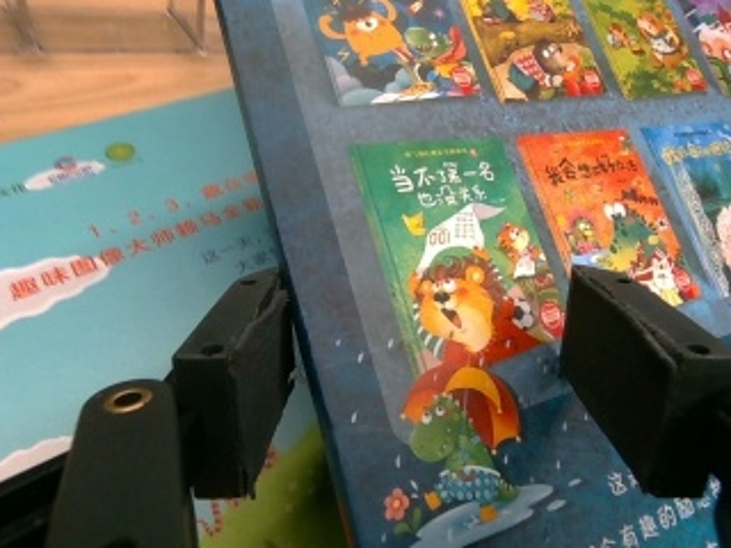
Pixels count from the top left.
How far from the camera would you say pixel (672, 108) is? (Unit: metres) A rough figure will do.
0.14 m

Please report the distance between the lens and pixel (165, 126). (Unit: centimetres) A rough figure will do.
20 cm

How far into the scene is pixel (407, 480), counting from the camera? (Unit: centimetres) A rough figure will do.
8 cm

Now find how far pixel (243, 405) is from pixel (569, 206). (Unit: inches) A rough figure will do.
3 in

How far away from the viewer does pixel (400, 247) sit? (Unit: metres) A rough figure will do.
0.09 m

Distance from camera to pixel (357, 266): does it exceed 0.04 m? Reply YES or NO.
YES

